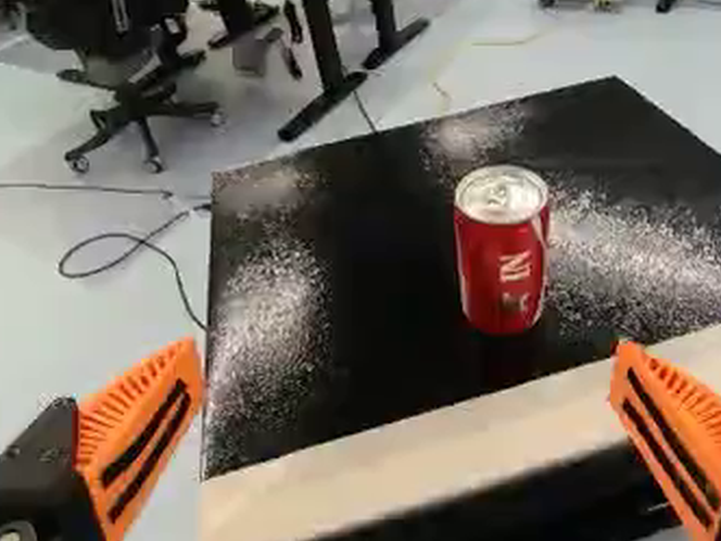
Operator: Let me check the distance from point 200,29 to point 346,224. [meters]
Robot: 3.340
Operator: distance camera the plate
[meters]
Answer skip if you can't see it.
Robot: skip
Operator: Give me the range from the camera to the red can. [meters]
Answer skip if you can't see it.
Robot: 0.301
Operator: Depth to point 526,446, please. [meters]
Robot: 0.299
